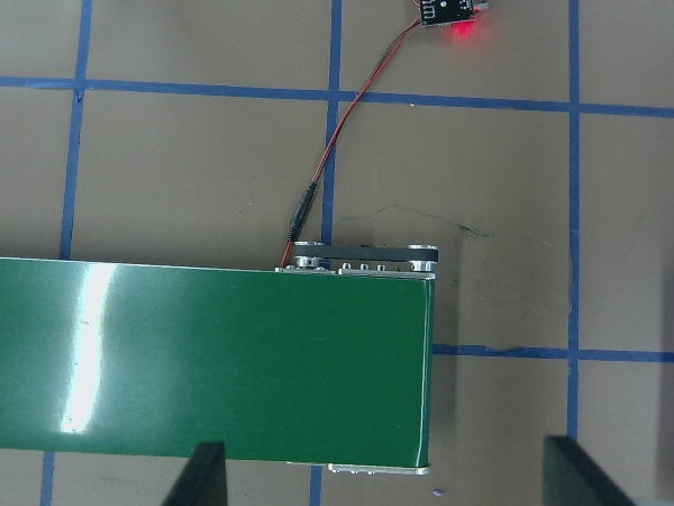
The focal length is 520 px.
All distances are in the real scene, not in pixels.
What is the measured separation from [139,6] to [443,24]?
0.957 feet

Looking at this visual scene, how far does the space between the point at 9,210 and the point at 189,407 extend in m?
0.259

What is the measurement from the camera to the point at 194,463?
13.1cm

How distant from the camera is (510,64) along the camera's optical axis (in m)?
0.506

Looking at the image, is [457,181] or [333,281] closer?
[333,281]

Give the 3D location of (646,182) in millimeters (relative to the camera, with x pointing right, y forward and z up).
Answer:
(301, 500, 68)

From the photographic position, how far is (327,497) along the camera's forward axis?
0.473m

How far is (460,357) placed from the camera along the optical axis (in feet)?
1.590

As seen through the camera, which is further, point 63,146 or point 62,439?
point 63,146

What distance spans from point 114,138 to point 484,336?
395 millimetres

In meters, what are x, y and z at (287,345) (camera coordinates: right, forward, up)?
(-0.040, 0.413, -0.074)

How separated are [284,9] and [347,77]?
90mm

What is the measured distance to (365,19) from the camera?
50.6cm

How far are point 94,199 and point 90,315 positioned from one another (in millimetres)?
128

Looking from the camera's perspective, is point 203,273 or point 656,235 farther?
point 656,235

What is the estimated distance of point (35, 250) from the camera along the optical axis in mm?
483

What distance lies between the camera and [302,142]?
49.6 cm

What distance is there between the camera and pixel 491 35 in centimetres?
50.8

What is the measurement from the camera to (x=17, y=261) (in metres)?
0.414

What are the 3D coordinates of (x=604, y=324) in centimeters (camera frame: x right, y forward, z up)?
(25.5, 49.0, -6.8)

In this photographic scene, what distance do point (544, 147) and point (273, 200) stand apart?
0.871 feet
